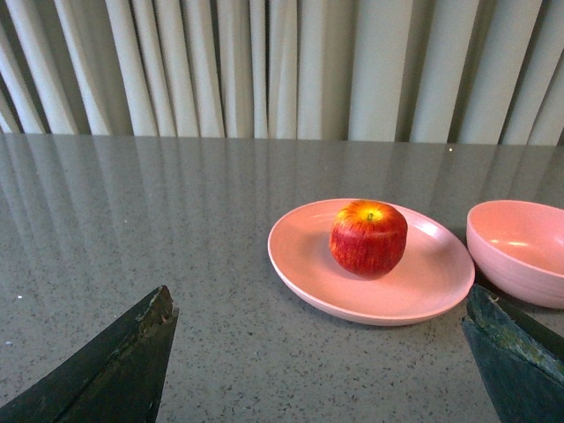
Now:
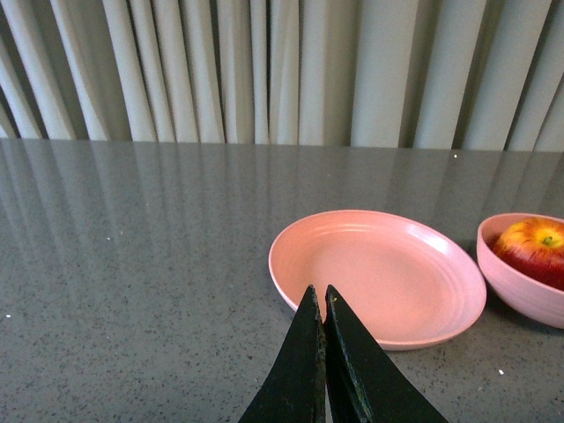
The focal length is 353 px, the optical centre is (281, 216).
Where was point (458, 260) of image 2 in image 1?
[449, 245]
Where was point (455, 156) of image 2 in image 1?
[450, 149]
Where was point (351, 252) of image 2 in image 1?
hidden
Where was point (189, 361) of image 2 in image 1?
[193, 337]
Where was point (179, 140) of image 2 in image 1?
[180, 135]
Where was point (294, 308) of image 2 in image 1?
[293, 289]
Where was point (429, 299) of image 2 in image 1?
[421, 281]
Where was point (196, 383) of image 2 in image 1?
[199, 356]
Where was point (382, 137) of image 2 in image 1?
[379, 131]
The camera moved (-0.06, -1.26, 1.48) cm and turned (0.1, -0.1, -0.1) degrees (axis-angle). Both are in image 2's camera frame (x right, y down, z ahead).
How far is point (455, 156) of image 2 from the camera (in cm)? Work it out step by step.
Match in image 1: (450, 149)
Lens distortion: small
Corrected for the turn = (450, 149) rotated by (-0.1, 0.1, 0.1) degrees = (451, 150)
Shift in y = 150 - 156 = -6 px, too small to triangulate
Depth ≈ 67.6 cm
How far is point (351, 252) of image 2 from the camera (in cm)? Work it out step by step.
Match in image 1: hidden, so can't triangulate
Depth ≈ 38.0 cm
